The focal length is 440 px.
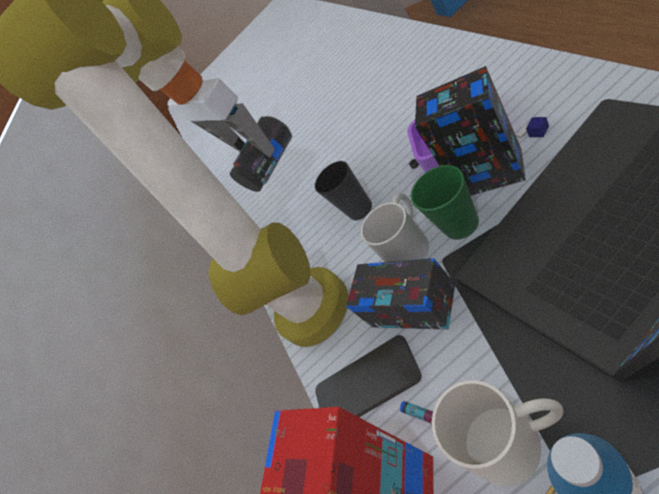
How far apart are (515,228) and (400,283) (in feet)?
0.56

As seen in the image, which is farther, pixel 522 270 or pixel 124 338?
pixel 124 338

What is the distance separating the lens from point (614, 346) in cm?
45.1

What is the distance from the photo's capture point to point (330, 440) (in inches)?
14.47

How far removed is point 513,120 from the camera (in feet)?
2.34

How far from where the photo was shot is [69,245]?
91.7 cm

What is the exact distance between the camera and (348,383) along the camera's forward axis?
61.6 centimetres

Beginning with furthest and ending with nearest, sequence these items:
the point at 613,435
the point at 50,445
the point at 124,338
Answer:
the point at 124,338 > the point at 50,445 > the point at 613,435

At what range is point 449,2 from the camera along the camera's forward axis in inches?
94.20

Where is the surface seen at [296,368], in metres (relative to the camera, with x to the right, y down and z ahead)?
(-0.051, 0.190, 0.696)

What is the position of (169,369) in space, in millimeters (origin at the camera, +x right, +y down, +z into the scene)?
(-311, 239, 864)

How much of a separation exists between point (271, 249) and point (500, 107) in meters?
0.36

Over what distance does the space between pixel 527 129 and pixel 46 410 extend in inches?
30.31

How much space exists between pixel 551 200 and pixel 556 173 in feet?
0.15

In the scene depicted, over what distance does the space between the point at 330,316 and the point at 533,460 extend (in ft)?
1.07

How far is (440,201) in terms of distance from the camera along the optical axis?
0.66 meters

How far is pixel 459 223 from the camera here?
61.4 centimetres

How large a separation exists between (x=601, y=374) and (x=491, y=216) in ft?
0.84

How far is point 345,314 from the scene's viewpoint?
0.70 metres

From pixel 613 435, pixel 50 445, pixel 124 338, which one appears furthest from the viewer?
pixel 124 338

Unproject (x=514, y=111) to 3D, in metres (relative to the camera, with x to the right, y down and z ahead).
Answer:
(0.300, -0.220, 0.722)

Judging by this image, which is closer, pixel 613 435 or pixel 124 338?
pixel 613 435
